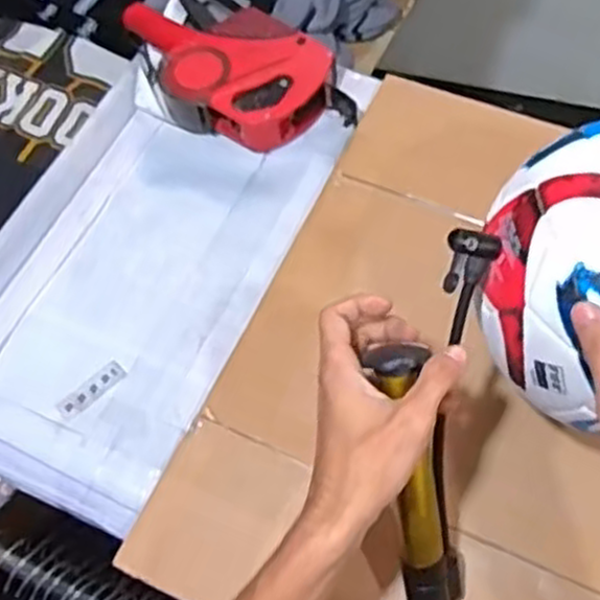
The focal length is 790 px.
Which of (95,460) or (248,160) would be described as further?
(248,160)

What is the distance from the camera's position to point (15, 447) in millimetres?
656

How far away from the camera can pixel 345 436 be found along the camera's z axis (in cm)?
46.7

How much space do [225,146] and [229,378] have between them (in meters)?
0.243

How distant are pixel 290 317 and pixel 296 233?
0.094m

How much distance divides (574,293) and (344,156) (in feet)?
1.096

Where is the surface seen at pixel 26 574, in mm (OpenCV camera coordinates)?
(-253, 255, 756)

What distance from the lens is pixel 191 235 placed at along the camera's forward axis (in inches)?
29.02

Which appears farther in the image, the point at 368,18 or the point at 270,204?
the point at 368,18

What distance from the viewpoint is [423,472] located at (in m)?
0.505

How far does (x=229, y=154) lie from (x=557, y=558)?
1.525ft

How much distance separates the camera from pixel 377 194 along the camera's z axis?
0.698 m

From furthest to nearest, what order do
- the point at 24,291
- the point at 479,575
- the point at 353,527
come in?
the point at 24,291 → the point at 479,575 → the point at 353,527

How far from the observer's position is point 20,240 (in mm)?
738

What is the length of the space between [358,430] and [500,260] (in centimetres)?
14.2

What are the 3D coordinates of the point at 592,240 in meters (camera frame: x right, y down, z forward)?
(0.170, -0.034, 0.448)

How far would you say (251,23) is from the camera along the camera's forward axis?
2.546ft

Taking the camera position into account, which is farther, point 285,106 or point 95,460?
point 285,106

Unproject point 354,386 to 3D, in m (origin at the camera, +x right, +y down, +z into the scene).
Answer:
(0.033, 0.052, 0.477)

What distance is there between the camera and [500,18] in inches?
68.17

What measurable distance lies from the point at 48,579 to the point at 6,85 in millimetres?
551

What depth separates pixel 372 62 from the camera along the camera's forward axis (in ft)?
3.167

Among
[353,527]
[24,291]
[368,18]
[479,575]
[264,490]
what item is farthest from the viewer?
[368,18]
